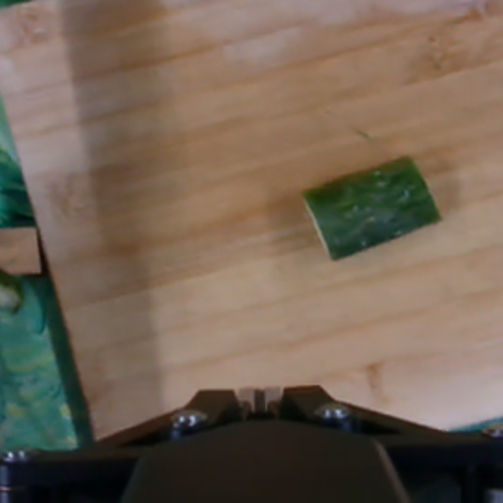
Q: Splitting the image down the middle and listing items per half, on which half's list, right or left, does the cucumber appear?
A: Right.
Q: If this photo were printed mirror-reversed across a two-page spread, which page would the cucumber be on, left or right?
A: Left.
